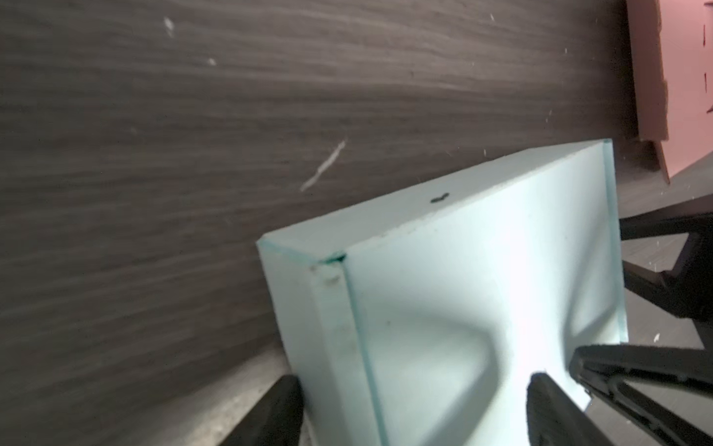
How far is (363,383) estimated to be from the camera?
0.256 feet

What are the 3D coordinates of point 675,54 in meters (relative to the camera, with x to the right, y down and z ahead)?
(0.288, -0.143, 0.248)

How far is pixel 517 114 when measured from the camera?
16.4 cm

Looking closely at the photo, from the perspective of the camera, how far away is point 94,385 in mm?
102

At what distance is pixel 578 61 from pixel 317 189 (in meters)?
0.188

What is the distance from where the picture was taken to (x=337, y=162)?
0.409 feet

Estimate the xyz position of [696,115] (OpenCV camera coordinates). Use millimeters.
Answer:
(344, -101, 278)

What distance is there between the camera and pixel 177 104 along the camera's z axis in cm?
10.3

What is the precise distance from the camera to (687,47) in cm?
26.0

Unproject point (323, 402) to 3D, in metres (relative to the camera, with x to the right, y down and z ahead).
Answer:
(-0.007, 0.043, 0.089)

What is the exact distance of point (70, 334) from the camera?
9.9 cm

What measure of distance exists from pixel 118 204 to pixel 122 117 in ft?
0.072

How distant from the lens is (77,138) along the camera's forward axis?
9.6cm

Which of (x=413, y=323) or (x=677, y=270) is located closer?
(x=413, y=323)

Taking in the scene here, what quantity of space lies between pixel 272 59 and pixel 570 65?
179 mm

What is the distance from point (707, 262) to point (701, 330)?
0.117ft

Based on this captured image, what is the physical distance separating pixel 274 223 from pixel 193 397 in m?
0.054

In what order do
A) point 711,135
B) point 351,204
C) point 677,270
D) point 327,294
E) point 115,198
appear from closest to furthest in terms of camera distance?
1. point 327,294
2. point 115,198
3. point 351,204
4. point 677,270
5. point 711,135

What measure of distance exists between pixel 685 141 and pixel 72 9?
1.369 feet

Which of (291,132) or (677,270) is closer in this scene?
(291,132)

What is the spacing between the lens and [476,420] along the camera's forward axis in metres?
0.096

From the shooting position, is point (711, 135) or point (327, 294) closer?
point (327, 294)

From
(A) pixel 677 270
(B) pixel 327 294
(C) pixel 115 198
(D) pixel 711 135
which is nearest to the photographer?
(B) pixel 327 294
